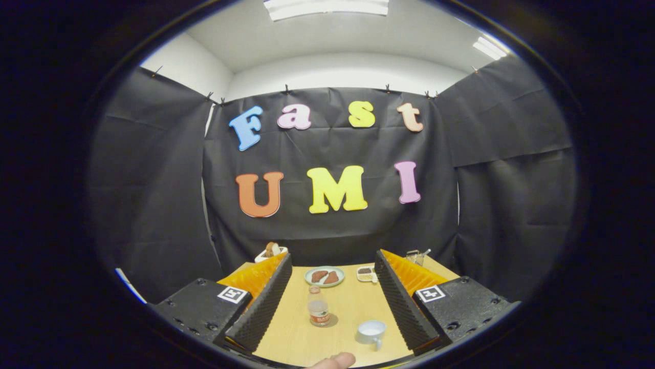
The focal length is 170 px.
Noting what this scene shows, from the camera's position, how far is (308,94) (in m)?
1.043

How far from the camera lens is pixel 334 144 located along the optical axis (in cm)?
101.6

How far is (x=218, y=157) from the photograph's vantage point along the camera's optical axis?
94.4 centimetres

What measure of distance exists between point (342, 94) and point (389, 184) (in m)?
0.832

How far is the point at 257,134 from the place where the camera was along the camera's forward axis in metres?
1.000

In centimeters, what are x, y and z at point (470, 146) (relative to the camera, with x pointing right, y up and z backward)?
(97.2, 35.6, -83.8)

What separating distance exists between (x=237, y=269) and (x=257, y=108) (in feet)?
4.342

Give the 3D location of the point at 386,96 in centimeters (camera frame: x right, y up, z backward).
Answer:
(42.9, 86.2, -107.8)

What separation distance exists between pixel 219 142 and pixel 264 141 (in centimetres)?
36.8

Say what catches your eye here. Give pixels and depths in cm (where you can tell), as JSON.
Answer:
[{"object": "small clear bottle", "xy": [318, 306]}, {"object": "pale blue cup", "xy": [372, 332]}, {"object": "grey-green plate", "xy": [325, 277], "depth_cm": 72.1}, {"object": "white holder", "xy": [271, 252]}, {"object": "small white dish", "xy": [366, 273], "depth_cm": 73.1}, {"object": "clear container", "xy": [416, 254]}]

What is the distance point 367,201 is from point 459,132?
0.934m

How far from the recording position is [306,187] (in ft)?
3.214

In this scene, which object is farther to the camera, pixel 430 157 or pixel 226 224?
pixel 430 157

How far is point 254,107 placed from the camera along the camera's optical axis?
101.2 centimetres

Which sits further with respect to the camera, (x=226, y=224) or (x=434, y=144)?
(x=434, y=144)

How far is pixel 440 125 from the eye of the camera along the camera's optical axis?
1044 mm

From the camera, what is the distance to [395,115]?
1.054m
